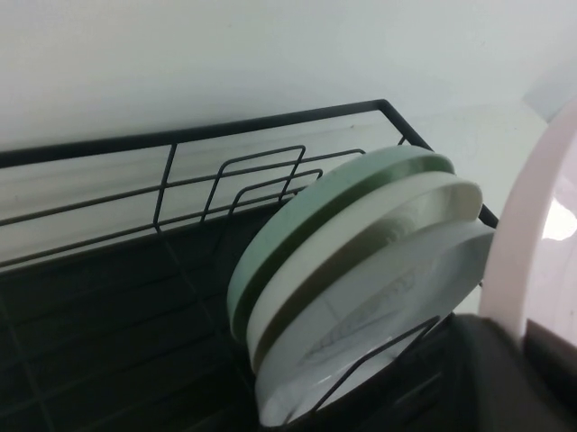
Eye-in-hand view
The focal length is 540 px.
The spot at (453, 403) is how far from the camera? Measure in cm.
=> The distance from the camera to the spot at (453, 403) is 11 cm.
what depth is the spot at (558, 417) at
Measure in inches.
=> The estimated depth of the spot at (558, 417) from the camera is 3 in.
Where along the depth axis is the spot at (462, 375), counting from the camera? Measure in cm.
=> From the viewpoint of this photo, the spot at (462, 375) is 10 cm away.
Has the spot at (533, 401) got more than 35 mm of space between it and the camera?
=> Yes.
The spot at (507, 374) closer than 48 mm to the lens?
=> No.
